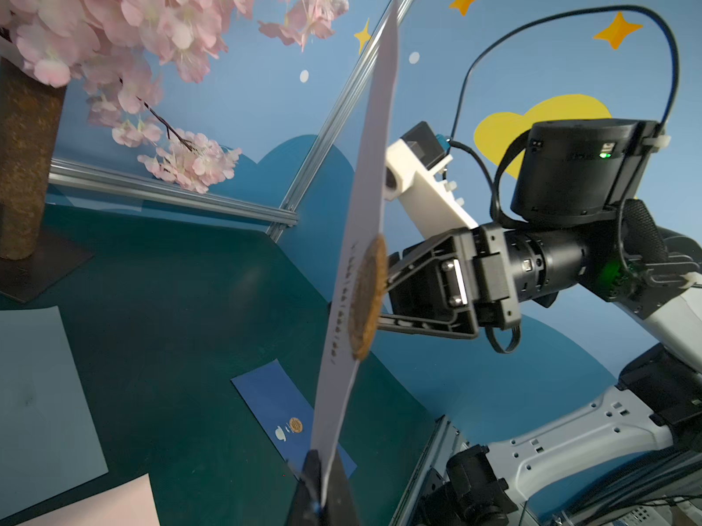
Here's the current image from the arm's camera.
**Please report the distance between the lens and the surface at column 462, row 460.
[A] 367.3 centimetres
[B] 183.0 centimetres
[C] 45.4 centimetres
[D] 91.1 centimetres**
C

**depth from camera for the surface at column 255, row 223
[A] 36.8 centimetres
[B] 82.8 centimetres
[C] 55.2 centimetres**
B

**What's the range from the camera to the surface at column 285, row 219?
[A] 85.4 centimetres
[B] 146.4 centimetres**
A

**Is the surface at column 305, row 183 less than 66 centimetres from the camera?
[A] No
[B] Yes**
A

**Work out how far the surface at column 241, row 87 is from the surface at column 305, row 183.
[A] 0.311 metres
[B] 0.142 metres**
A

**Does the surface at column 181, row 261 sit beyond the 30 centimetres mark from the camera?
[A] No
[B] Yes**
B

